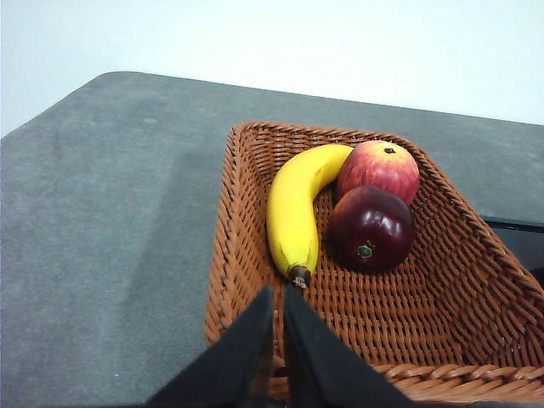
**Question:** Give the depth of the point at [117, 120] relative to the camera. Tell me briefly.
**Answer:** The distance between the lens and the point at [117, 120] is 499 millimetres.

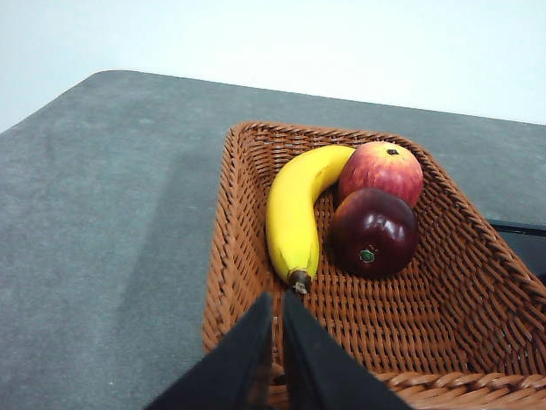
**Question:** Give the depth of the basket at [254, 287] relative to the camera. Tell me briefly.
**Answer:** The distance between the lens and the basket at [254, 287] is 256 millimetres.

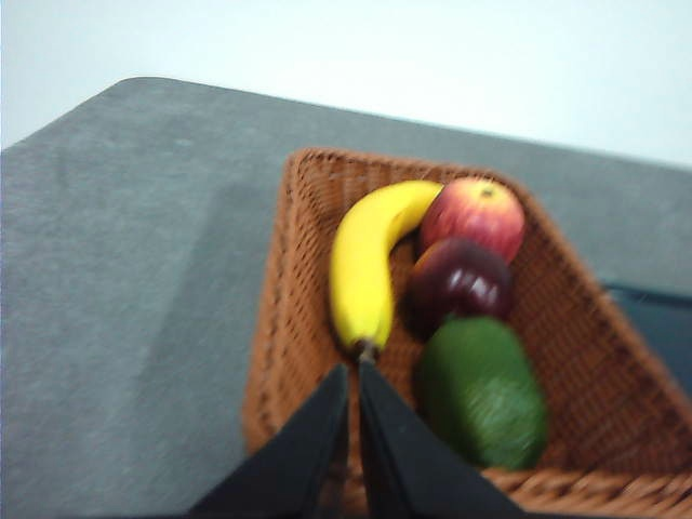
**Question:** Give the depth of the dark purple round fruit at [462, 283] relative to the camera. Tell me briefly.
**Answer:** The distance between the lens and the dark purple round fruit at [462, 283] is 276 millimetres.

